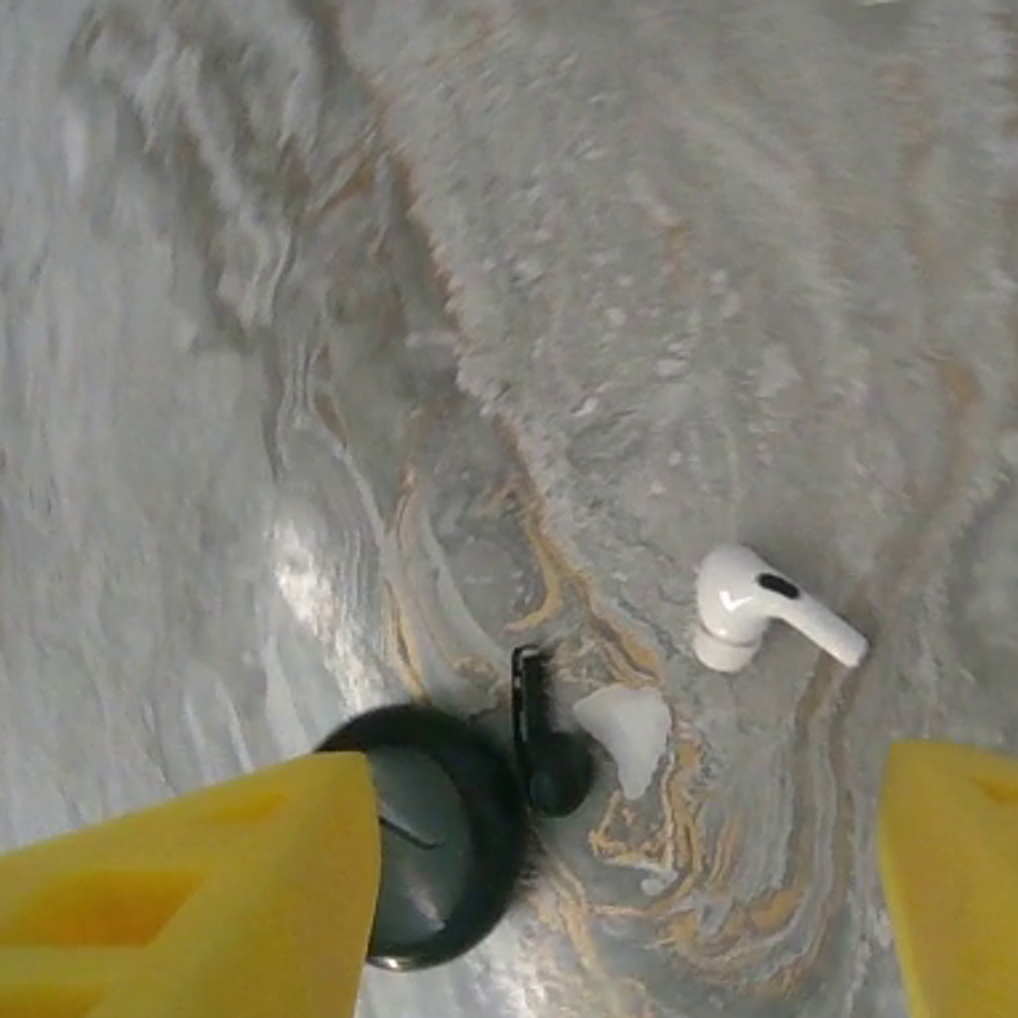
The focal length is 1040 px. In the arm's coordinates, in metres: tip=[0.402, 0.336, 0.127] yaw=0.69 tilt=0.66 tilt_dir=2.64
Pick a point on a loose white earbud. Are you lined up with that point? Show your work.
Loose white earbud: pixel (766, 606)
Going straight down, the gripper lands at: (786, 679)
Gap right in the image: about -0.001 m
Gap up in the image: about 0.015 m
Image right, in the arm's axes = (cos(yaw), sin(yaw)) = (cos(0.69), sin(0.69)) = (0.771, 0.637)
Image up, in the arm's axes = (-sin(yaw), cos(yaw)) = (-0.637, 0.771)
Move = gap right * image right + gap up * image up = -0.001 * (0.771, 0.637) + 0.015 * (-0.637, 0.771) = (-0.010, 0.011) m
Target = tip + move = (0.402, 0.336) + (-0.010, 0.011) = (0.392, 0.347) m
Distance to move = sqrt((-0.010)^2 + 0.011^2) = 0.015 m
Lined up (within 0.02 m)? 0.015 < 0.02, so yes
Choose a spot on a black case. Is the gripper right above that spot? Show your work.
Black case: pixel (430, 832)
Going straight down, the gripper lands at: (786, 679)
Gap right in the image: about -0.065 m
Gap up in the image: about -0.027 m
Image right, in the arm's axes = (cos(yaw), sin(yaw)) = (cos(0.69), sin(0.69)) = (0.771, 0.637)
Image up, in the arm's axes = (-sin(yaw), cos(yaw)) = (-0.637, 0.771)
Move = gap right * image right + gap up * image up = -0.065 * (0.771, 0.637) + (-0.027) * (-0.637, 0.771) = (-0.033, -0.062) m
Target = tip + move = (0.402, 0.336) + (-0.033, -0.062) = (0.369, 0.274) m
Distance to move = sqrt((-0.033)^2 + (-0.062)^2) = 0.070 m
Lined up (within 0.02 m)? 0.070 >= 0.02, so no
